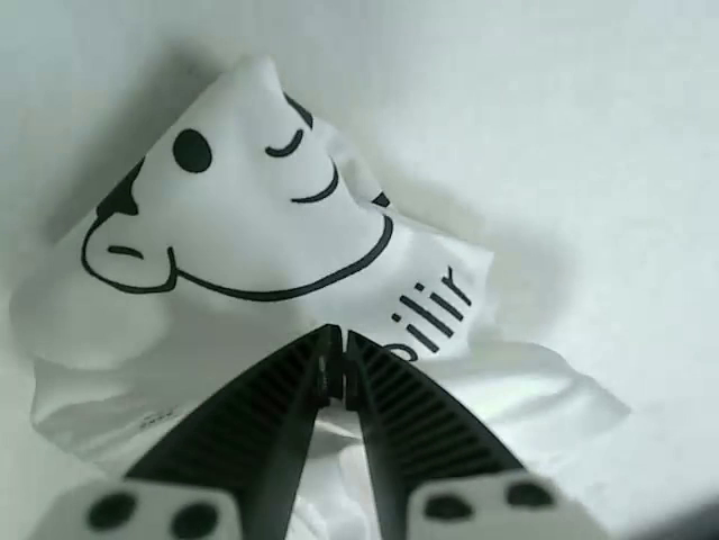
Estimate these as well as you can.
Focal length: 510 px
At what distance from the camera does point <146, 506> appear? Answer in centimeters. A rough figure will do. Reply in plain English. Estimated at 7 cm.
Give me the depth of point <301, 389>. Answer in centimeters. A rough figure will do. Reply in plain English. Estimated at 11 cm.
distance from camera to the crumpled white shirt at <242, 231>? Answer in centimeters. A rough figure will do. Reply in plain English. Around 14 cm.
